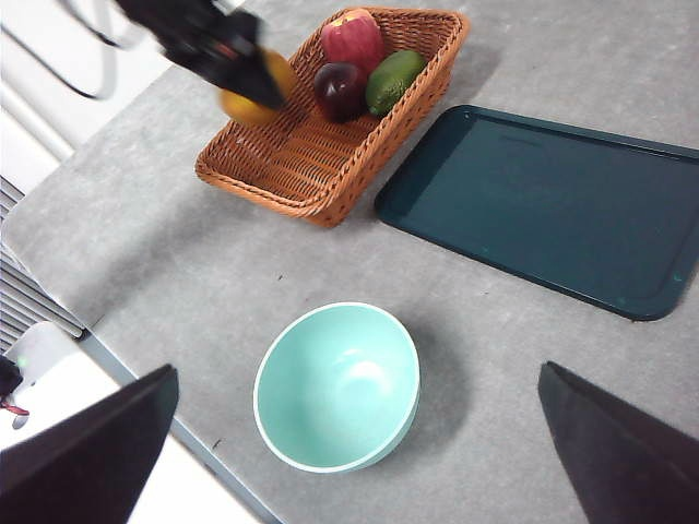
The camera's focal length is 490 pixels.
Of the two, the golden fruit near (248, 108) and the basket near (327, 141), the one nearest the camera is the golden fruit.
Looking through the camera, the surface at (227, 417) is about 41.0 cm away.
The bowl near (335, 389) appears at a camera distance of 38.5 cm.
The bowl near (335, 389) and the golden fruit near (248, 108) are 26.9 cm apart.
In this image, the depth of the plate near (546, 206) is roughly 41.9 cm.
